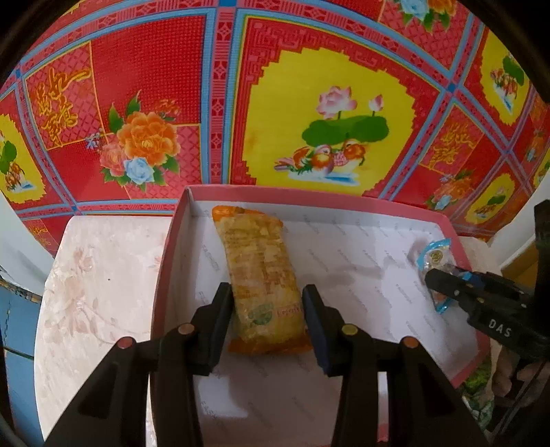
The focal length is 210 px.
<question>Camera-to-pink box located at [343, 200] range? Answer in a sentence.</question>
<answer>The pink box located at [343, 200] lies at roughly 165 millimeters from the camera.</answer>
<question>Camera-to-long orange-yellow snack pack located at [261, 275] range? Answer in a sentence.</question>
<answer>The long orange-yellow snack pack located at [261, 275] lies at roughly 119 millimeters from the camera.</answer>
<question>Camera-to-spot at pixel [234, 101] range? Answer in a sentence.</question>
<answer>The spot at pixel [234, 101] lies at roughly 97 millimeters from the camera.</answer>
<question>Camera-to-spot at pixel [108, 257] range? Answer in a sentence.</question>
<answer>The spot at pixel [108, 257] lies at roughly 130 millimeters from the camera.</answer>
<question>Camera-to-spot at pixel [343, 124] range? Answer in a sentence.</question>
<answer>The spot at pixel [343, 124] lies at roughly 112 millimeters from the camera.</answer>
